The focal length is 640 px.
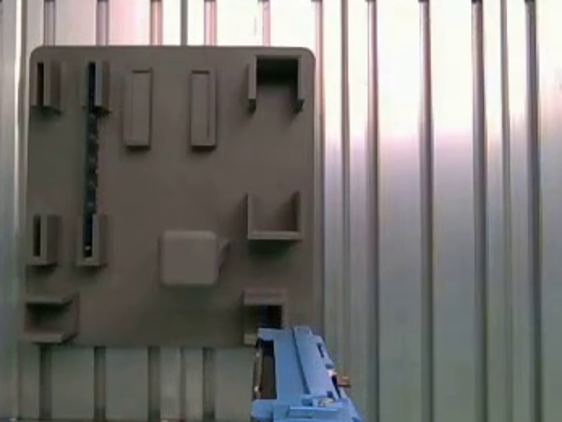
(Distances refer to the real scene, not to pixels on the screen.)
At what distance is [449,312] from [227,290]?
0.16 meters

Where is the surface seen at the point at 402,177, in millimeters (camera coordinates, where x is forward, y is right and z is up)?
(473, 88, 25)

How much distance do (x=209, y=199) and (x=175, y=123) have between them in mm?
60

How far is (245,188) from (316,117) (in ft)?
0.24

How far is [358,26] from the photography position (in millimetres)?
476

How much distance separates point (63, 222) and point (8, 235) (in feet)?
0.15

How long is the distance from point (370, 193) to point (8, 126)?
0.27m

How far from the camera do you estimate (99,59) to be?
1.500 ft

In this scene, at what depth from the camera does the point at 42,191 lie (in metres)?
0.45

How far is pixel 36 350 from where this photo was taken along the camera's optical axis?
1.499ft

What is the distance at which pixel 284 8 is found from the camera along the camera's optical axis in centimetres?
47.4

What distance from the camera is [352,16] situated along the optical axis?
47.6 centimetres

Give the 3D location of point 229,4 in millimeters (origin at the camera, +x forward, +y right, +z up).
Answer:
(472, -38, 153)

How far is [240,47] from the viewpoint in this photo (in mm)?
462

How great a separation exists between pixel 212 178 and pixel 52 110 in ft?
0.41

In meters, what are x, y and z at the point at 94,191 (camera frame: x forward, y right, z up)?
(0.449, -0.131, 0.014)

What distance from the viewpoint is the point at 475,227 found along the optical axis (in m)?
0.47

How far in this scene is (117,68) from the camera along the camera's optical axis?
457 millimetres
